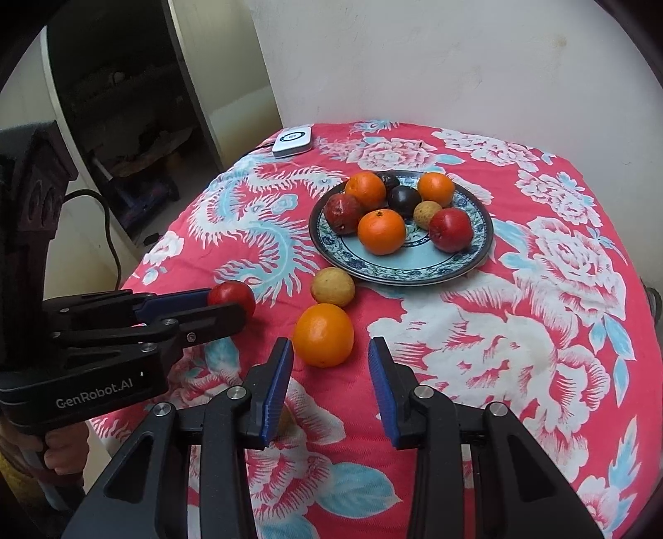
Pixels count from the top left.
Camera distance of point 495,171? Answer in m.
Answer:
0.245
Report the depth difference of point 317,155 with respect to point 462,340. Answer in m.
Answer:
0.193
Camera distance of point 361,480? Answer in m.
Answer:
0.095
how far between point 274,262 and point 361,480
Answer in m.
Answer:
0.165
How far from the camera would you say point 274,262 is? Answer in m.
Answer:
0.202
Give me the depth of point 281,439. Answer in m.
Answer:
0.113
